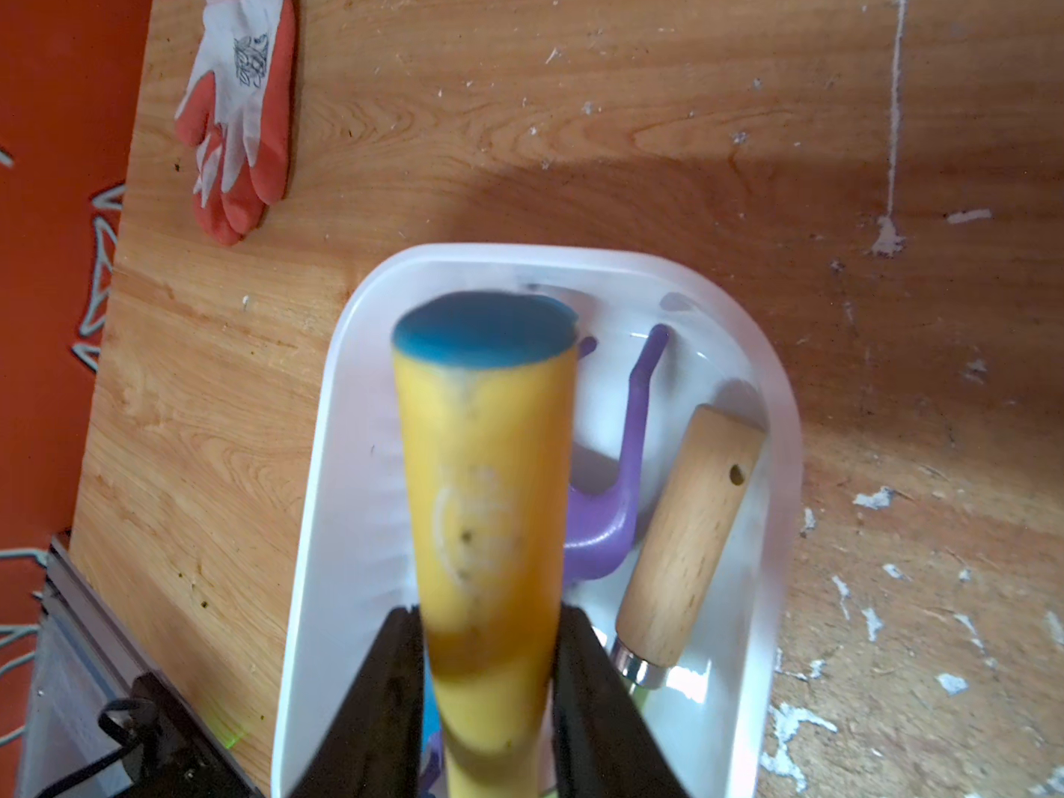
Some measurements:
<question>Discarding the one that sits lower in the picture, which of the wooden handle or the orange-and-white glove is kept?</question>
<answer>The orange-and-white glove.</answer>
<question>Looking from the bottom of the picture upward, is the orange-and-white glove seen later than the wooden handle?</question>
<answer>Yes.</answer>
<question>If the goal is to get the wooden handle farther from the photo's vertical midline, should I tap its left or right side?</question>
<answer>Left.</answer>
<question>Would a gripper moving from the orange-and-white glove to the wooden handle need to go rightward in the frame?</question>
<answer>Yes.</answer>
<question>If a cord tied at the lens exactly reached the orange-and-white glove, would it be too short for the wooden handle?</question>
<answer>No.</answer>
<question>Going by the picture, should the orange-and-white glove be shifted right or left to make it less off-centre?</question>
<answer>Right.</answer>
